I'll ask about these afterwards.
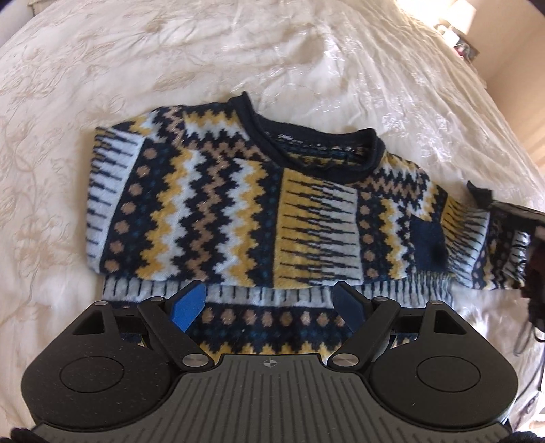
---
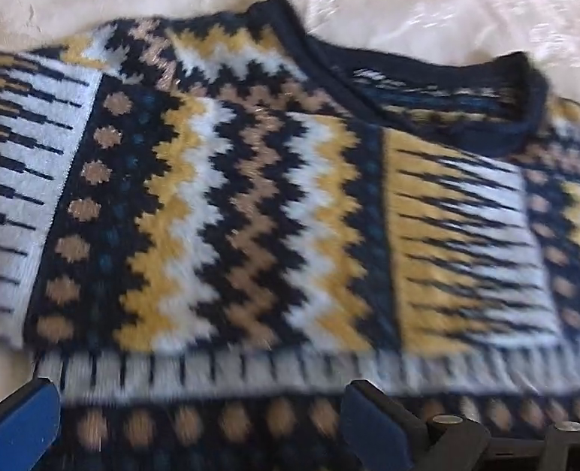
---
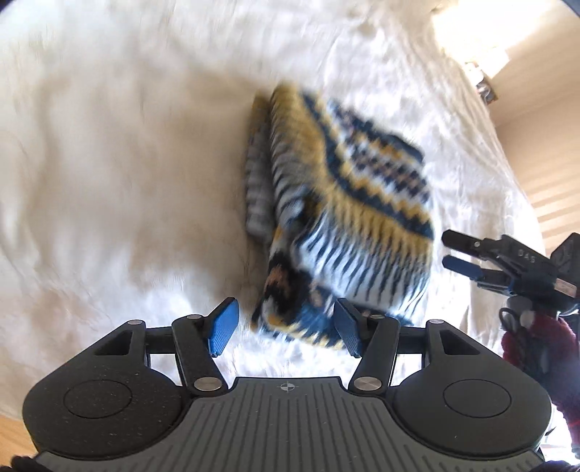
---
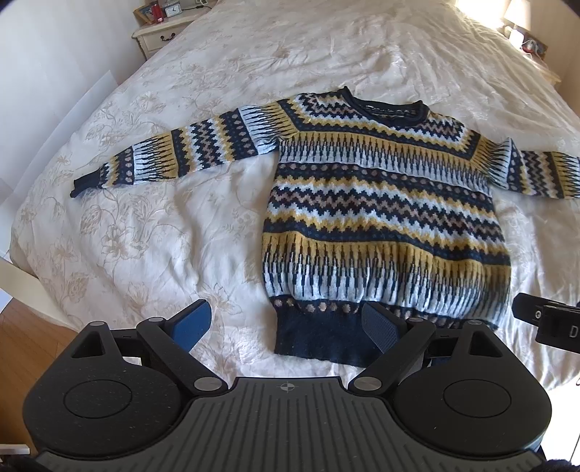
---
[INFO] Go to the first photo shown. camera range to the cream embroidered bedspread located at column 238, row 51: 0.314 m
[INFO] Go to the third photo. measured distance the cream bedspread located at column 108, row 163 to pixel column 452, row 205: 0.501 m
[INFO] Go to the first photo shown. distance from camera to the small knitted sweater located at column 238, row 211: 0.223 m
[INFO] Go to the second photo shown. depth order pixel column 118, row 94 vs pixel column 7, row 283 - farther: Pixel column 118, row 94
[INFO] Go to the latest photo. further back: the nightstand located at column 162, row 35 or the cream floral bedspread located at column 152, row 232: The nightstand
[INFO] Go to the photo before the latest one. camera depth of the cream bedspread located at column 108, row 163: 0.152 m
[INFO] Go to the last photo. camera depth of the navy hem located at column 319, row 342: 0.325 m
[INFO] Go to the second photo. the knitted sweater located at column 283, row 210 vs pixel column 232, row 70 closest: The knitted sweater located at column 283, row 210
